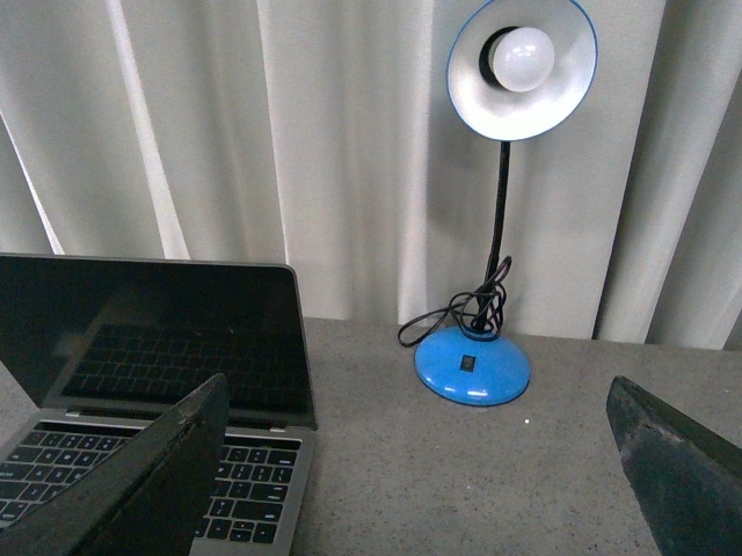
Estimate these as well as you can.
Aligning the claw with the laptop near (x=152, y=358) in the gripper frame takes 21 centimetres to the left and 20 centimetres down.
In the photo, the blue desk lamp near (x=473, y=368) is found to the right of the gripper.
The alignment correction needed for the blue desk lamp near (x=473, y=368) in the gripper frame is 11 centimetres to the right and 28 centimetres down.
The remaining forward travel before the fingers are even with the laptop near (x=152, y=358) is 25 centimetres.
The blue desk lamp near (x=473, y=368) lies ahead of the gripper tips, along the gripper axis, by 33 centimetres.
